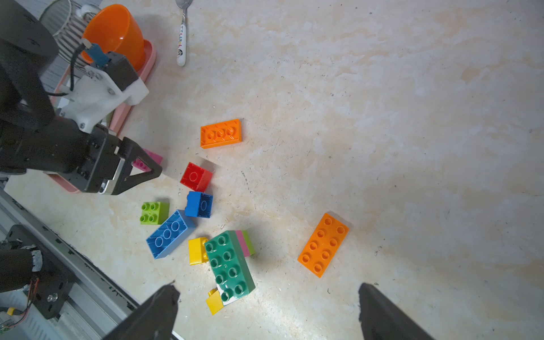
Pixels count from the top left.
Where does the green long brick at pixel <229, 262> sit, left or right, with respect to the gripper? Left, that's it.
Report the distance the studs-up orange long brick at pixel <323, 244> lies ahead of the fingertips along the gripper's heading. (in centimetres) Approx. 10.4 centimetres.
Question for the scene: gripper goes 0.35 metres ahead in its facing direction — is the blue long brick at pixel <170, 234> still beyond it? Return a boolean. False
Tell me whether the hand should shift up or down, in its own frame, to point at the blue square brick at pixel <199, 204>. To aim directly at the blue square brick at pixel <199, 204>, the end effector must shift, in its own frame, down.
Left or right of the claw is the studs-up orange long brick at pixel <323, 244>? It's right for the studs-up orange long brick at pixel <323, 244>.
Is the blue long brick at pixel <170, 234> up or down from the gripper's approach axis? In the gripper's own frame, the vertical direction toward the blue long brick at pixel <170, 234> is down.
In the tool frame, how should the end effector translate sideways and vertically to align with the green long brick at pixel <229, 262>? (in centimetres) The alignment correction needed for the green long brick at pixel <229, 262> in the gripper's frame is 4.2 centimetres to the left and 7.2 centimetres down.
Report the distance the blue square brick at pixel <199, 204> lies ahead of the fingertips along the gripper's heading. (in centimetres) 15.4 centimetres or so.
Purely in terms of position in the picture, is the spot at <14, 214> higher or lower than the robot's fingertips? In the picture, the spot at <14, 214> appears higher than the robot's fingertips.
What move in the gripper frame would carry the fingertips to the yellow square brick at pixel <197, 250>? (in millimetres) In the end effector's own frame, reaching the yellow square brick at pixel <197, 250> takes a move of 96 millimetres to the left, 104 millimetres down and 126 millimetres forward.
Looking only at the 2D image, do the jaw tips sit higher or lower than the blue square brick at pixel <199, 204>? In the 2D image, the jaw tips appear lower than the blue square brick at pixel <199, 204>.
